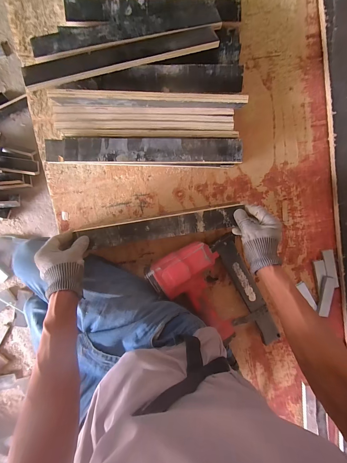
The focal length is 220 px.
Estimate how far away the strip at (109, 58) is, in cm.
41.1
